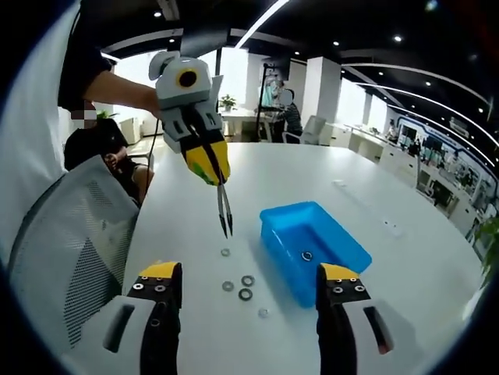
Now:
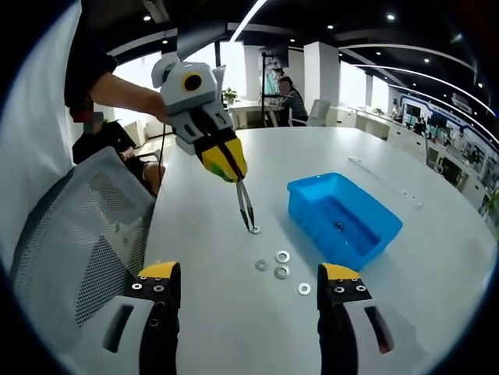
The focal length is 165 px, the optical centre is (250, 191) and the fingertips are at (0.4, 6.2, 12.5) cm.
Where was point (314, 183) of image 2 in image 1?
[288, 212]
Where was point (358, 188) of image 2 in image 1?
[332, 219]
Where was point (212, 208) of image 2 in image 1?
[191, 222]
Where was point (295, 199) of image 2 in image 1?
[267, 226]
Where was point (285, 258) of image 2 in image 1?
[250, 282]
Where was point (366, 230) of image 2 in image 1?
[335, 261]
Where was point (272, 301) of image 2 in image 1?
[234, 320]
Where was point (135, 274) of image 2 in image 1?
[118, 279]
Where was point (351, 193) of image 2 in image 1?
[325, 223]
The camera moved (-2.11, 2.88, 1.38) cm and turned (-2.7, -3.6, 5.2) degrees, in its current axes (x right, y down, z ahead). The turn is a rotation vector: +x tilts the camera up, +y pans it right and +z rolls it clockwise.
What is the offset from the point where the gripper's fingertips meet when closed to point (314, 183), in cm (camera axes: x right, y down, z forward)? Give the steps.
Same point in image 1: (288, 212)
Lens distortion: small
Without the rotation = (288, 212) rotated by (2.7, 3.6, -5.2) degrees = (300, 200)
Disparity in y = 200 − 183 = 17 px
Pixels from centre = 200 − 191 = 9 px
Depth = (focal length × move down − pixels from centre × move ahead) ÷ disparity = (165 × 2.88 − 9 × 1.38) ÷ 17 = (475.2 − 12.42) ÷ 17 = 462.78 ÷ 17 = 27.2 cm
Right of the camera ≈ 11.1 cm
Down from the camera ≈ -1.3 cm
Offset = (right, down, depth) − fingertips = (11.1, -1.3, 27.2) − (0.4, 6.2, 12.5) = (10.7, -7.5, 14.7) cm
Would closing now pinch that exact spot? no
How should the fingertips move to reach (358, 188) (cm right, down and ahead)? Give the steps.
Same point in image 1: (332, 219)
Lens distortion: too large to triangulate
Depth by eye ≈ 24.1 cm
Right of the camera ≈ 18.5 cm
Down from the camera ≈ -0.4 cm
Offset = (right, down, depth) − fingertips = (18.5, -0.4, 24.1) − (0.4, 6.2, 12.5) = (18.1, -6.6, 11.6) cm
Would closing now pinch that exact spot? no
